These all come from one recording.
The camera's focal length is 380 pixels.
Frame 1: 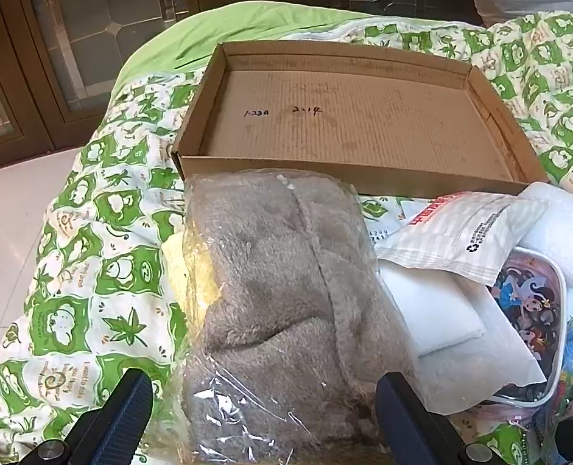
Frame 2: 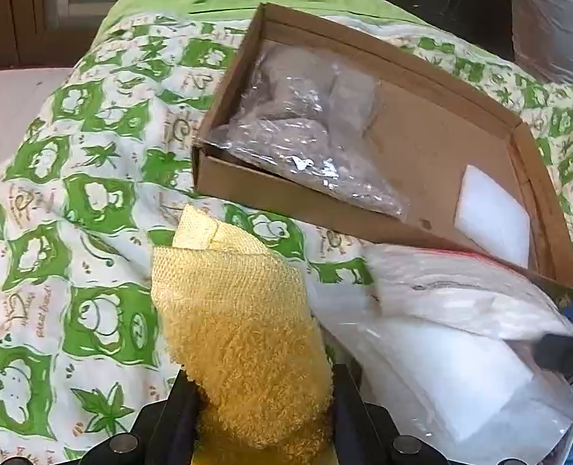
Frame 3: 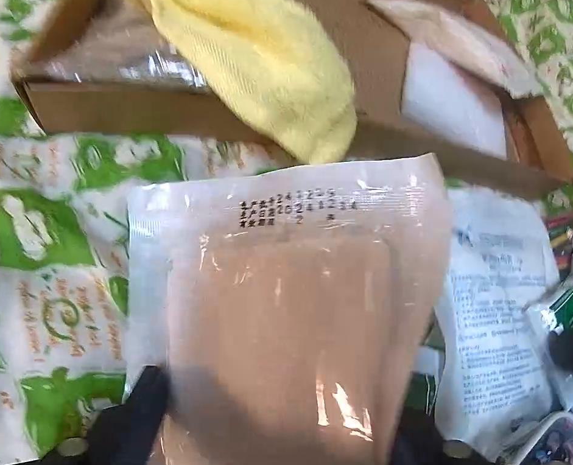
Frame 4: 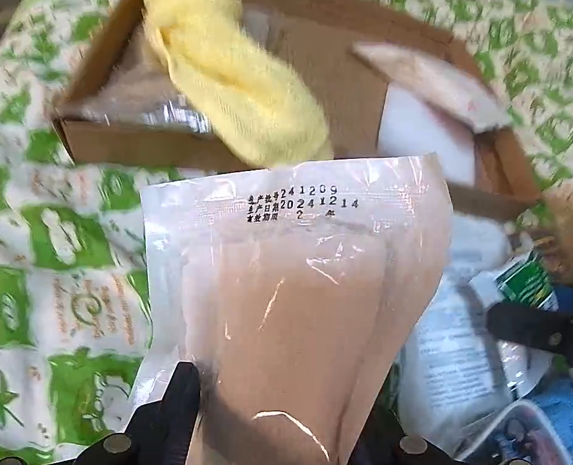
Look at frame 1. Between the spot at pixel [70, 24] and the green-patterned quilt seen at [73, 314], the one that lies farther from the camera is the spot at pixel [70, 24].
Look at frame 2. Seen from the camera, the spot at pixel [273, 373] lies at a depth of 3.5 inches.
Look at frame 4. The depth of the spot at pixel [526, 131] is 11.2 inches.
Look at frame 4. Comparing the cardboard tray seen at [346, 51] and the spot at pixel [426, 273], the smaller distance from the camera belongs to the spot at pixel [426, 273].
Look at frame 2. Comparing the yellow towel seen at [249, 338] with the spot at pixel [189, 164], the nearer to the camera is the yellow towel seen at [249, 338].
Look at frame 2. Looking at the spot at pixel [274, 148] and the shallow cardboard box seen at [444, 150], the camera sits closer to the spot at pixel [274, 148].
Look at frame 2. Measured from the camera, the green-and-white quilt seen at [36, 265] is 6.2 inches away.
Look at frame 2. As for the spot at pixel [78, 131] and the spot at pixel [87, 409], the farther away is the spot at pixel [78, 131].
